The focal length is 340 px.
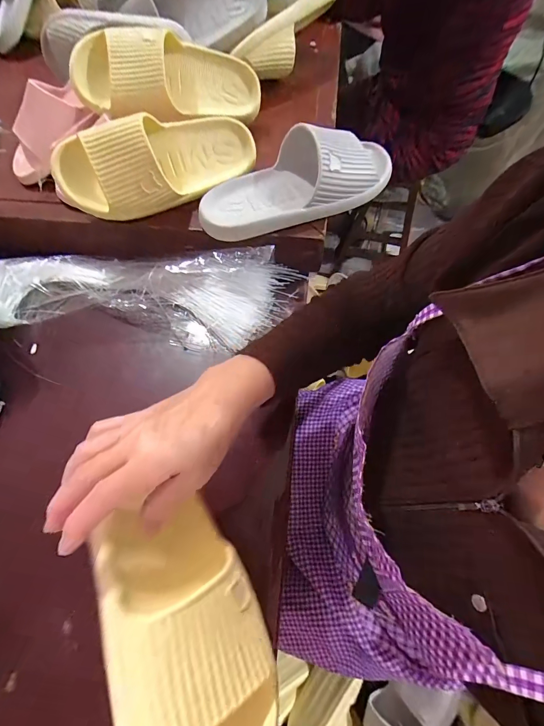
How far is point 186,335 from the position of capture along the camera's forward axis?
1.508 feet

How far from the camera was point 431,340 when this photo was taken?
241 mm

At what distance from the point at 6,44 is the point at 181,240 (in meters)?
0.66

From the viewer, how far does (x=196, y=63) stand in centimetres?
46.7

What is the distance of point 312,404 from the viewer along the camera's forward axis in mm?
575

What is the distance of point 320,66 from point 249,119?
0.24 metres

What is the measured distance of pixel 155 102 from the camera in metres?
0.44

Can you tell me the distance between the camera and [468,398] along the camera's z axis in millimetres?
219

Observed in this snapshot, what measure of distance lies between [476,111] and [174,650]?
121.3 centimetres

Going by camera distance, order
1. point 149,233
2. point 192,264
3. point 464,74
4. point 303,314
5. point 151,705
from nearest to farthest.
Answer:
point 151,705 → point 303,314 → point 192,264 → point 149,233 → point 464,74

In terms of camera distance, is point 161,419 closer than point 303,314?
Yes

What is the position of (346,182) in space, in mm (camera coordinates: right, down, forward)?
(93, -226, 431)

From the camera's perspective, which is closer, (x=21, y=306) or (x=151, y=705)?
(x=151, y=705)

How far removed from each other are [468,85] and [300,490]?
0.96 m

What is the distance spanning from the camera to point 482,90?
2.733 ft

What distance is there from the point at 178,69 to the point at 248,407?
49.1cm

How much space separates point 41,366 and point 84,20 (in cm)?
49.0

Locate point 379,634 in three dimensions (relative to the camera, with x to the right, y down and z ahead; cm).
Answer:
(13.3, 33.6, 42.6)

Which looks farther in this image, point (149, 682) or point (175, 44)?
point (175, 44)

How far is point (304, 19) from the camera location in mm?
530

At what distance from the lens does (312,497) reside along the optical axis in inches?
21.48

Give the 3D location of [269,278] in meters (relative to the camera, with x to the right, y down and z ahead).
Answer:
(-0.003, -0.112, 0.458)

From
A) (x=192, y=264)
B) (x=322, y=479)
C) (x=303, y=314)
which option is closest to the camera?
(x=303, y=314)
